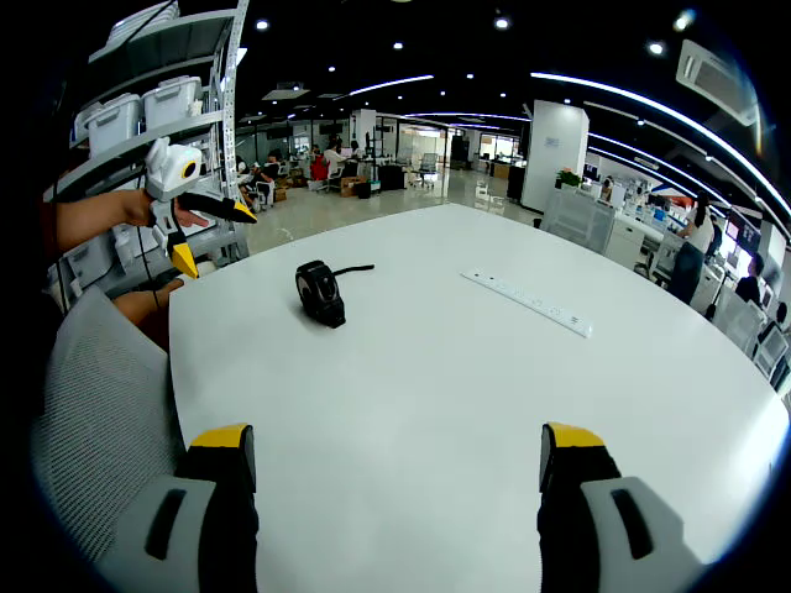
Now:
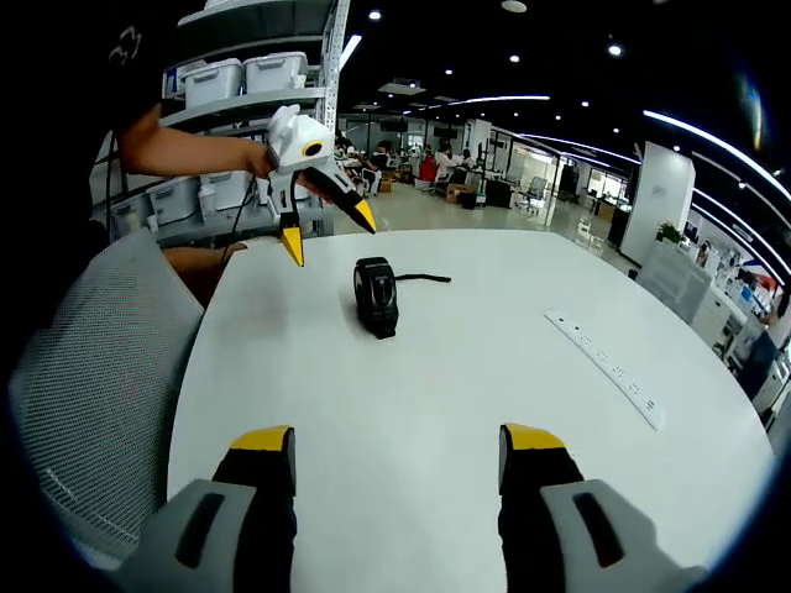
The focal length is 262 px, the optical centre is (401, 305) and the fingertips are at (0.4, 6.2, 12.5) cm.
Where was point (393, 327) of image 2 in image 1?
[342, 315]
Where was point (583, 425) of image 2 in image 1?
[526, 359]
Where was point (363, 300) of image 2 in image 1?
[312, 300]
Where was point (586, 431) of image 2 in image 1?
[530, 364]
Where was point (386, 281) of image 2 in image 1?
[328, 278]
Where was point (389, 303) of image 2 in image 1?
[334, 296]
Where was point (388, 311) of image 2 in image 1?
[335, 303]
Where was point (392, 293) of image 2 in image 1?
[335, 287]
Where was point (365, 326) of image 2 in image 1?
[318, 321]
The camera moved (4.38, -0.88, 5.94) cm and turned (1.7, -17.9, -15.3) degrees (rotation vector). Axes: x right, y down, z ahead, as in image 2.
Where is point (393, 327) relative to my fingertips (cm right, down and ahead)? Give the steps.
Match in image 1: (342, 315)
Lens distortion: small
Without the rotation = (342, 315) rotated by (-1.7, 17.9, 15.3) degrees = (422, 318)
Parallax in x = 422 - 393 = 29 px
Pixels from centre = 422 - 401 = 21 px
Depth = (focal length × move right - pixels from centre × move ahead) / parallax = (262 × 4.38 - 21 × 5.94) / 29 = (1147.56 - 124.74) / 29 = 1022.82 / 29 = 35.3 cm
Right of the camera = (x - centre x) × depth / focal length = (393 - 401) × 35.3 / 262 = -1.1 cm
Down from the camera = (y - centre y) × depth / focal length = (327 - 305) × 35.3 / 262 = 3.0 cm
From the fingertips = (right, down, depth) - fingertips = (-1.1, 3.0, 35.3) - (0.4, 6.2, 12.5) = (-1.5, -3.2, 22.8) cm
Between the fingers? no
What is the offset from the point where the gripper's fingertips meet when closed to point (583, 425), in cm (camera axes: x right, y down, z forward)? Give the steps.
Match in image 1: (526, 359)
Lens distortion: too large to triangulate
Estimated depth ≈ 23.4 cm
Right of the camera ≈ 22.1 cm
Down from the camera ≈ 14.4 cm
From the fingertips = (right, down, depth) - fingertips = (22.1, 14.4, 23.4) - (0.4, 6.2, 12.5) = (21.7, 8.2, 10.9) cm
Between the fingers? no
